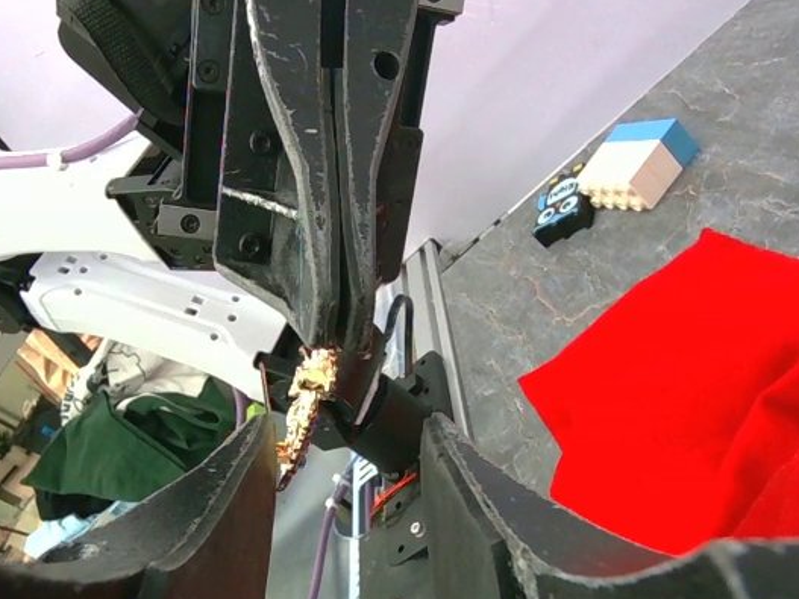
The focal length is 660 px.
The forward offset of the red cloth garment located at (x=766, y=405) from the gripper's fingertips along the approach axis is 80 mm.
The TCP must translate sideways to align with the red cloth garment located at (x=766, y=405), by 182 mm to the right.
